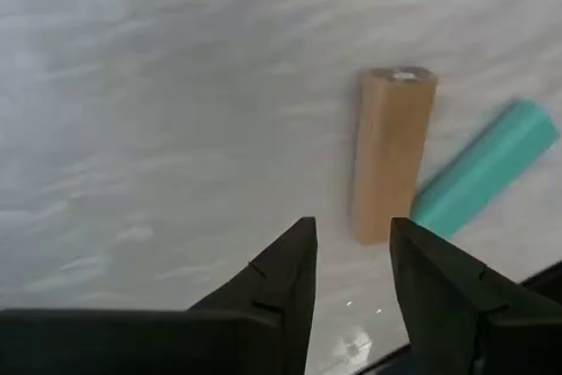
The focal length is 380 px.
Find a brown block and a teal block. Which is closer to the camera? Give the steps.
Brown block: pixel (399, 89), depth ~ 12.8 cm
Teal block: pixel (520, 134), depth ~ 15.6 cm
Compare the depths: 12.8 < 15.6
Closer to the camera: brown block
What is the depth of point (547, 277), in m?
0.26
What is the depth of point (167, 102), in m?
0.12
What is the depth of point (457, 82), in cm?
15.1
